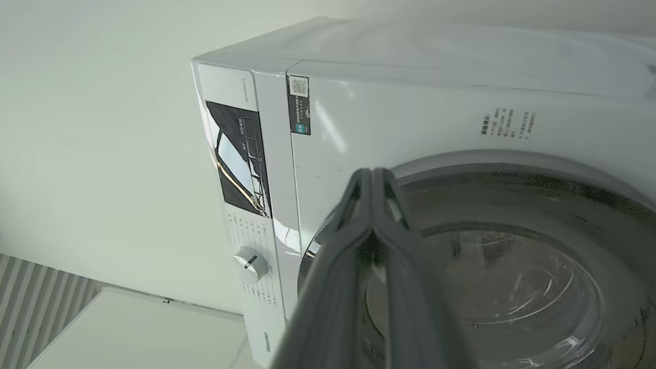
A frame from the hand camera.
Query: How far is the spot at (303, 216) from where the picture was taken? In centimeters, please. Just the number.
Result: 46.3
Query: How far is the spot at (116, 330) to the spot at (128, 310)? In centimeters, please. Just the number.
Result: 13.0
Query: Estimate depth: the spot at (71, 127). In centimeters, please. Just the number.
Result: 154.4
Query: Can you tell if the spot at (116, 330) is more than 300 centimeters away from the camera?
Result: No
